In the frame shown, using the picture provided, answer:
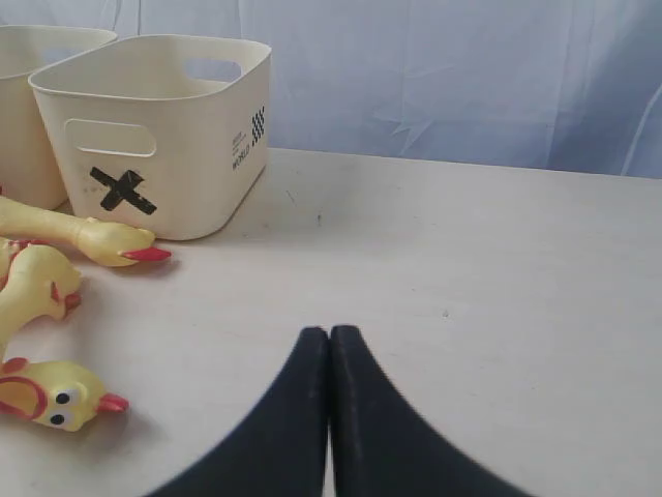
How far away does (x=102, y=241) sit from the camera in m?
0.429

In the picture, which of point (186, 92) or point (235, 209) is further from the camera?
point (186, 92)

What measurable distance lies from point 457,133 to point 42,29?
57.5 centimetres

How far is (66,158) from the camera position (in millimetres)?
455

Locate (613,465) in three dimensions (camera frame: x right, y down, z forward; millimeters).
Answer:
(166, 139, 300)

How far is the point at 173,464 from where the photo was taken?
29.5 cm

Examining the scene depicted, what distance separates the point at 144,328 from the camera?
0.389 m

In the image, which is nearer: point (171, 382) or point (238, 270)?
point (171, 382)

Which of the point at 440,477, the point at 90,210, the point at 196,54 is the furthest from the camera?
the point at 196,54

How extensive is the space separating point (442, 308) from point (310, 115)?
1.566 feet

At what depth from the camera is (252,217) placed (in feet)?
1.756

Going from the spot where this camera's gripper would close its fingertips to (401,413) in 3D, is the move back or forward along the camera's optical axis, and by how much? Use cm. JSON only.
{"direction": "back", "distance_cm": 4.0}

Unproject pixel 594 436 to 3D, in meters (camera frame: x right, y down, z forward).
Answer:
(0.163, 0.129, 0.316)

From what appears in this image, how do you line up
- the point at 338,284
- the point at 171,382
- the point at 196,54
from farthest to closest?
the point at 196,54
the point at 338,284
the point at 171,382

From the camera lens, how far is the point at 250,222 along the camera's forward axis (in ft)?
1.729

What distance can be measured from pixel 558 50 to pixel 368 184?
0.325 metres

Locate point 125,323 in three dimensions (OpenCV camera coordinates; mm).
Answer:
(-156, 74, 392)

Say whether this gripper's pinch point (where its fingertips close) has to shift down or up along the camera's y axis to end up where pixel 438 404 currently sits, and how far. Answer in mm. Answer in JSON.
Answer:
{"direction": "down", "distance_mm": 82}

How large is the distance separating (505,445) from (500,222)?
277 millimetres

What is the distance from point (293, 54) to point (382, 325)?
506mm

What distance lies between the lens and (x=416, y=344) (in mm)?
381

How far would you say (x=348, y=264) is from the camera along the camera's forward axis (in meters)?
0.467

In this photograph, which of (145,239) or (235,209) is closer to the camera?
(145,239)

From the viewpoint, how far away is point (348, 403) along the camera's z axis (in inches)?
3.31

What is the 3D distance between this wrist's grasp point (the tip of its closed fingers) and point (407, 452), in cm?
5.3

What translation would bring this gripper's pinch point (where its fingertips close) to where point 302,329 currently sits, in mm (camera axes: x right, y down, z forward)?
(-22, 45, 268)

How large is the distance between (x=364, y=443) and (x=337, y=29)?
73.3 cm
